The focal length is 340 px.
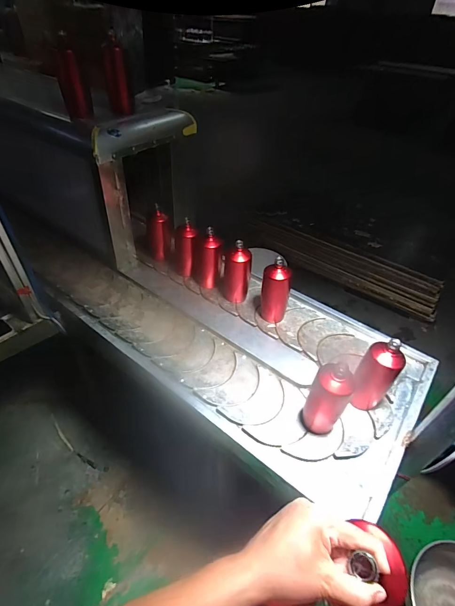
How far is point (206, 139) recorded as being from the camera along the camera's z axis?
2.140 m

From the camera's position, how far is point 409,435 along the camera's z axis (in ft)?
2.456

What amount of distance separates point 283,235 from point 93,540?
182.3 cm

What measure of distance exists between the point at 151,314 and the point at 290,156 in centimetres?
158.4

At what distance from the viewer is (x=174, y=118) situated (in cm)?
106.9

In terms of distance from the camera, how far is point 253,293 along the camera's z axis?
1.106 metres

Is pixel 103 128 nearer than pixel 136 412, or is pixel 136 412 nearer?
pixel 103 128

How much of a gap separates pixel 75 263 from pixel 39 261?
12.4cm

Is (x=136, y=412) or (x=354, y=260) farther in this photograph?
(x=354, y=260)

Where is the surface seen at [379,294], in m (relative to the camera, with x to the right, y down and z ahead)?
(0.890, -0.048, 1.973)

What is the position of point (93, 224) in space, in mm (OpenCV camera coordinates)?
(-508, -299, 1281)

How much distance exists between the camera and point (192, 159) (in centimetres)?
221.3

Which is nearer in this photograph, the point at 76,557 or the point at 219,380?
the point at 219,380

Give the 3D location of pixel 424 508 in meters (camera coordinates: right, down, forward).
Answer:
(0.740, 0.775, 1.268)

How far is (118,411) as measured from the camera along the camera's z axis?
4.676 feet

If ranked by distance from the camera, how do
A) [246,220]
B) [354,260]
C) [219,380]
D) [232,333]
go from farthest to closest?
[246,220]
[354,260]
[232,333]
[219,380]

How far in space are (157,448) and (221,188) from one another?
1672 mm

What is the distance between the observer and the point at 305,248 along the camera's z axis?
2155 mm

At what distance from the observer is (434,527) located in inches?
49.08

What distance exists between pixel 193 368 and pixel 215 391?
0.087m

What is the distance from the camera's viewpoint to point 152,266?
3.888 ft

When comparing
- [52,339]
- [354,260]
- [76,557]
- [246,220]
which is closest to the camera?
[76,557]

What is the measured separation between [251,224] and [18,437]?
1.735 m
